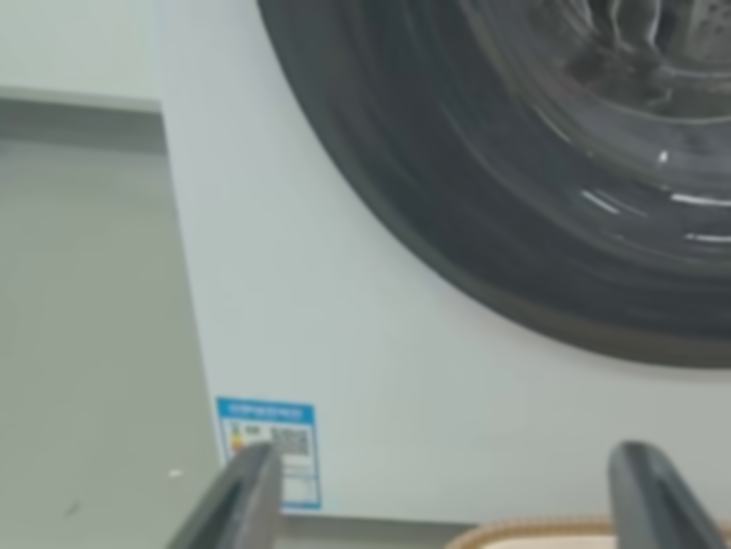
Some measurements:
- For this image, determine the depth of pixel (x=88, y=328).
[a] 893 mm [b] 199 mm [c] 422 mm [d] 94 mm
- [a] 893 mm
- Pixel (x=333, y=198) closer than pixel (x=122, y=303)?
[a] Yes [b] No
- [a] Yes
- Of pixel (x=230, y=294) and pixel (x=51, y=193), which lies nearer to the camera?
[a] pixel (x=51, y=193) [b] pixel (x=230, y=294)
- [b] pixel (x=230, y=294)
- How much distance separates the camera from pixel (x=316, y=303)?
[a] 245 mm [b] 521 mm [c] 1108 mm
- [b] 521 mm
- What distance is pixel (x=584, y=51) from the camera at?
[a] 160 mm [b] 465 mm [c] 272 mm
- [b] 465 mm
